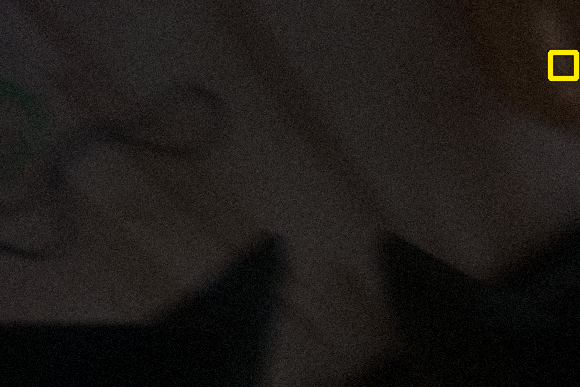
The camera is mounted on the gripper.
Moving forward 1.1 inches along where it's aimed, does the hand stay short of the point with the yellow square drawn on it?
yes
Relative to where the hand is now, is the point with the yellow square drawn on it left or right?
Right, no doubt.
